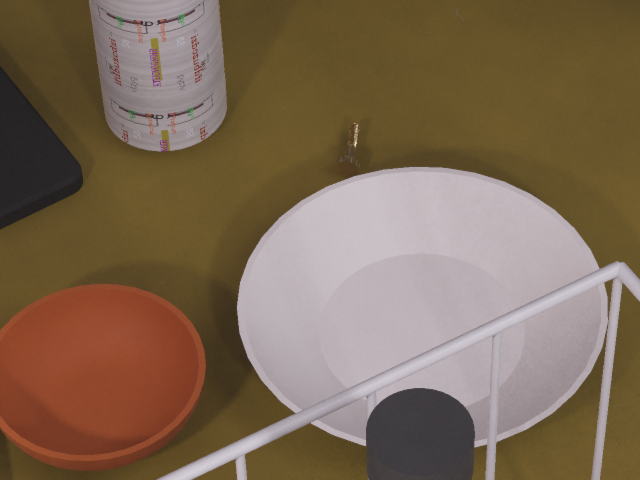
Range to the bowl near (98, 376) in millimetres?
Approx. 1015 mm
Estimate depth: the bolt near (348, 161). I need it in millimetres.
Approx. 1087 mm
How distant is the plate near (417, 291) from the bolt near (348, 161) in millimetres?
Approx. 82 mm
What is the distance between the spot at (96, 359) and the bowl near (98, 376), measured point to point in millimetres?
Approx. 9 mm
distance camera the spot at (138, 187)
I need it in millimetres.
Approx. 1095 mm
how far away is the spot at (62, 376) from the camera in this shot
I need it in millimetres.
Approx. 1016 mm
